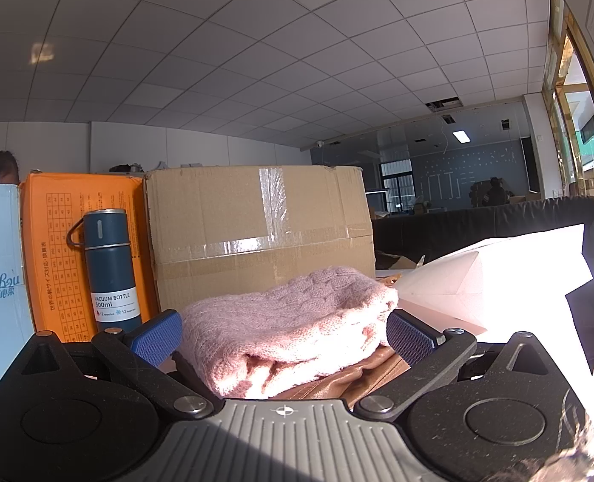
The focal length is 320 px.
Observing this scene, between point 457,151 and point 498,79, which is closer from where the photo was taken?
point 498,79

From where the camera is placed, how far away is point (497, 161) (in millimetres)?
5554

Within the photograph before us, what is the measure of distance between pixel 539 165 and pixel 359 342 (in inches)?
200.62

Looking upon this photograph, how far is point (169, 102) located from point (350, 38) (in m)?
2.294

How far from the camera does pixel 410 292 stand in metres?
0.530

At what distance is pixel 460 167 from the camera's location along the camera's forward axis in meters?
5.937

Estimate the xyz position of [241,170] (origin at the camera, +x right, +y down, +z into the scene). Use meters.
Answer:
(-0.091, -0.116, 0.506)

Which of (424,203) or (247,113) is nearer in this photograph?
(247,113)

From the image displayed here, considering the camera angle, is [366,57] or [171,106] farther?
[171,106]

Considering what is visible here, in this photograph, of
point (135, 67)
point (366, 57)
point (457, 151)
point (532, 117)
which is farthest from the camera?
point (457, 151)

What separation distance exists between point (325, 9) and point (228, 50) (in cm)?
101.6

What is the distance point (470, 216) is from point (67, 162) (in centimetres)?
426.6

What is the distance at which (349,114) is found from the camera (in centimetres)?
472.8

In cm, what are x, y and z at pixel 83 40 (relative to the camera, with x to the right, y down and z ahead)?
(-175.4, -167.9, 179.4)

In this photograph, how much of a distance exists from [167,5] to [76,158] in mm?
2530

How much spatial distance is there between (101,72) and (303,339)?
3.363m

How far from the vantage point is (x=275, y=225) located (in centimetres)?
52.9

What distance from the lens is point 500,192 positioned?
187.82 inches

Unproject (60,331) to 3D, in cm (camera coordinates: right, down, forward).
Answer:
(-32.1, 12.6, 33.3)

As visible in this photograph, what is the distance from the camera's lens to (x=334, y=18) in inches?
88.14

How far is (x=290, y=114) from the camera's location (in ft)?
14.873

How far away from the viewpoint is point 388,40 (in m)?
2.603

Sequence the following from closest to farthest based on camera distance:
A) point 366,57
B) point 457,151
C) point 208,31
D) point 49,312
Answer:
point 49,312 → point 208,31 → point 366,57 → point 457,151
